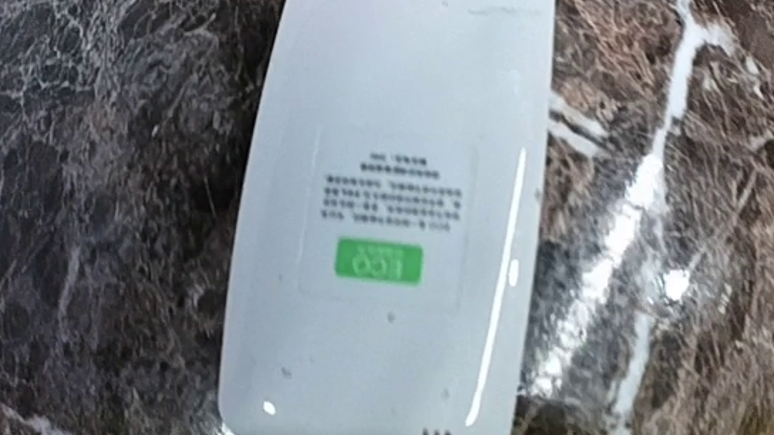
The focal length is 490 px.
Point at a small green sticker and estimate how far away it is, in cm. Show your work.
Position in the image: (362, 259)
Endpoints: (336, 256), (422, 266)
Size in the image = √((422 - 336)² + (266 - 256)²) = 87 px
Real size ≈ 1.5 cm
Distance from the camera = focal length · real size / size in the image = 490 · 1.5 / 87 = 8.4 cm
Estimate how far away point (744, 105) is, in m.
0.11
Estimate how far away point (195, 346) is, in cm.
9.7
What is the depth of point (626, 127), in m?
0.11
